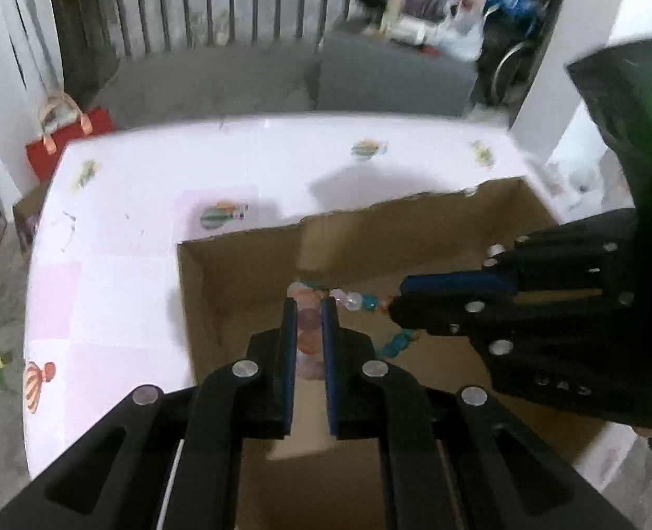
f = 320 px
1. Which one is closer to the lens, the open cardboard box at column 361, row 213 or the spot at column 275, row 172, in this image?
open cardboard box at column 361, row 213
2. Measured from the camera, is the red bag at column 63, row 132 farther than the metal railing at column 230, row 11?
No.
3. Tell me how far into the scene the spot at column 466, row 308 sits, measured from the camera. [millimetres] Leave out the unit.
125
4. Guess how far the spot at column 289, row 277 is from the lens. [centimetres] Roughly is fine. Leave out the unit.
26
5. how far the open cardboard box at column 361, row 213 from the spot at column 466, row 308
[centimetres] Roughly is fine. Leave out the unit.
11
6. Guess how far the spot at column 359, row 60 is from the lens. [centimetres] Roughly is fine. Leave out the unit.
96
